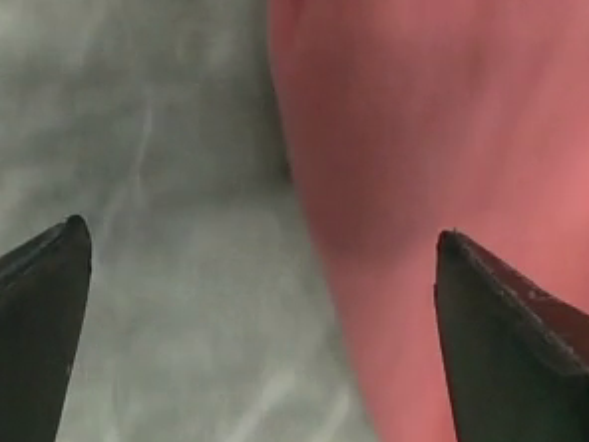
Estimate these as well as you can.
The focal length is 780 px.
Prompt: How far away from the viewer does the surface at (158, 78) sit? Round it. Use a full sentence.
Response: From the lens, the surface at (158, 78) is about 16 centimeters away.

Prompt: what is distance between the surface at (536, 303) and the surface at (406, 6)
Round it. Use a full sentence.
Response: In the real scene, the surface at (536, 303) and the surface at (406, 6) are separated by 8 centimeters, point to point.

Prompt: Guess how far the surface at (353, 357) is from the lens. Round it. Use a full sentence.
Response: The depth of the surface at (353, 357) is 21 centimeters.

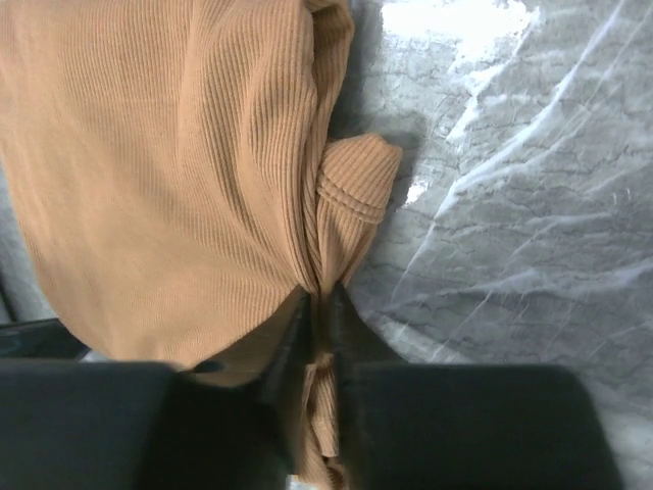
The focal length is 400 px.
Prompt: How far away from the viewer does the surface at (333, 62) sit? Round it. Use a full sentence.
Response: From the lens, the surface at (333, 62) is about 11 centimeters away.

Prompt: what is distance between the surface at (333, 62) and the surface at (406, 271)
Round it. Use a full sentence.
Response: In the real scene, the surface at (333, 62) and the surface at (406, 271) are separated by 7 centimeters, point to point.

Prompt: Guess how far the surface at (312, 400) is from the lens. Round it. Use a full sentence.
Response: The depth of the surface at (312, 400) is 14 centimeters.

